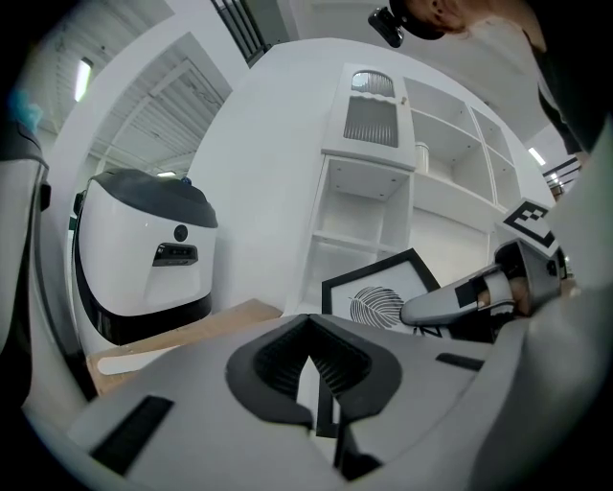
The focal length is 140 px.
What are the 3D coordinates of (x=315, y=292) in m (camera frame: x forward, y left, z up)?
(0.602, -0.041, -0.207)

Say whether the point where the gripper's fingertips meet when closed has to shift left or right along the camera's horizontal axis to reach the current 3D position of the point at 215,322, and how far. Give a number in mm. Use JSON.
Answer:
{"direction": "left", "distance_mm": 277}

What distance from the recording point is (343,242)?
1.330ft

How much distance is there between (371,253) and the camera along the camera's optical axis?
0.592 meters

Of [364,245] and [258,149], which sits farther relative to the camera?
[258,149]

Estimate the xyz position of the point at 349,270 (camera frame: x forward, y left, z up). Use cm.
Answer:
(60.7, -18.7, -11.3)

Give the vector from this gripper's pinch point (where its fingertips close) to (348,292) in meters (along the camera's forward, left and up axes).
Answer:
(0.085, -0.052, -0.015)

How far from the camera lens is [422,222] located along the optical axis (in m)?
0.562

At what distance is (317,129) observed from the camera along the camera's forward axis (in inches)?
27.78

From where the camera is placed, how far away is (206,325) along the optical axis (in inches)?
12.86

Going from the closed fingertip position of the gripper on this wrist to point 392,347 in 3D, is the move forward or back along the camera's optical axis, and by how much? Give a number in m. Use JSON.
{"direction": "back", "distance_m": 0.052}

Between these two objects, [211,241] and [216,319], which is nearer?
[216,319]

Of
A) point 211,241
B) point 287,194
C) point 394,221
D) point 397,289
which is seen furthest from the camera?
point 287,194

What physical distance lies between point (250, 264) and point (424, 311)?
0.728 m

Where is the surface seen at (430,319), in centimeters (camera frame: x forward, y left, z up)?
(9.7, -11.1, -6.7)

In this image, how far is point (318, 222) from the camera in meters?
0.461

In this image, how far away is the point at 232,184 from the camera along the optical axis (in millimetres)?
790

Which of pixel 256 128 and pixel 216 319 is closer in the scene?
pixel 216 319

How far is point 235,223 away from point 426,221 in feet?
3.218

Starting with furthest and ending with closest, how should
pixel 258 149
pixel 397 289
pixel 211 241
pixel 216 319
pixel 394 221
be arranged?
pixel 258 149, pixel 211 241, pixel 394 221, pixel 216 319, pixel 397 289

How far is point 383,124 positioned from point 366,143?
0.122 metres

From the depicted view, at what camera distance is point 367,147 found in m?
0.369

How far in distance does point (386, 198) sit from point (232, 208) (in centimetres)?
79.8

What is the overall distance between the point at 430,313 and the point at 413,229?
2.028 ft

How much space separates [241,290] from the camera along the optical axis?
28.00 inches

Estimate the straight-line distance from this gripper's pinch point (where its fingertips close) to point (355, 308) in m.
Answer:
0.089

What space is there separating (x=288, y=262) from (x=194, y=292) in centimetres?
41.4
